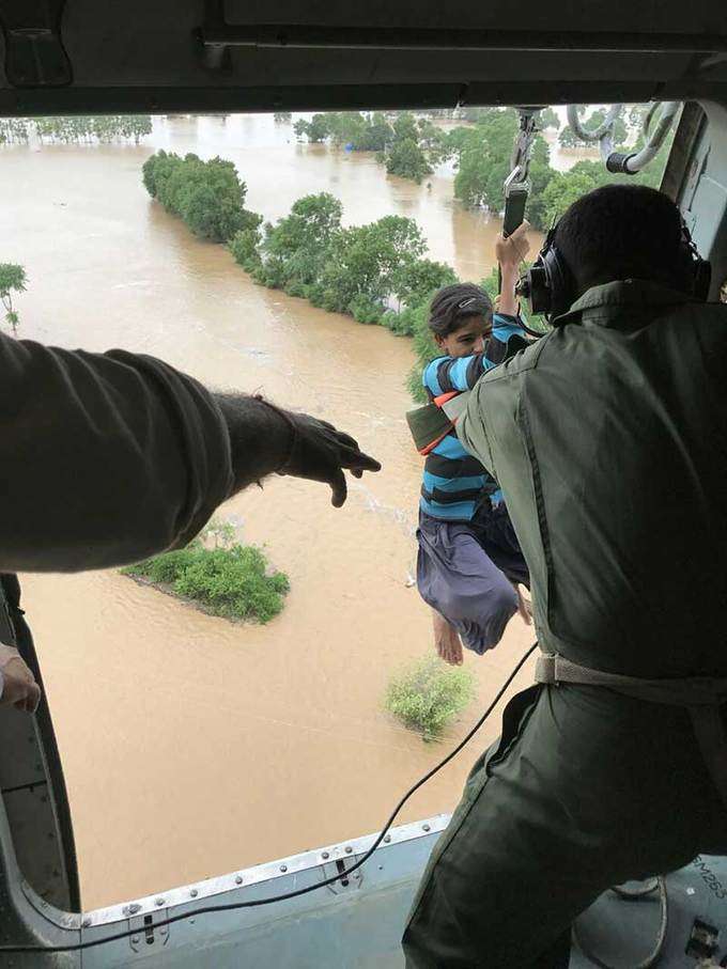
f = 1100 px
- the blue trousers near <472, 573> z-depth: 2.55 m
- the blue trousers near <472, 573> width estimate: 0.31 m
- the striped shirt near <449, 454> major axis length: 0.48 m
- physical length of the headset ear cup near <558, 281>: 0.12 m
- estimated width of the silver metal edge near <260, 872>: 0.04 m
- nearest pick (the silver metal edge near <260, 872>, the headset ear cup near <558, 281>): the headset ear cup
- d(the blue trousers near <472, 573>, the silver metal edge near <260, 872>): 0.82 m
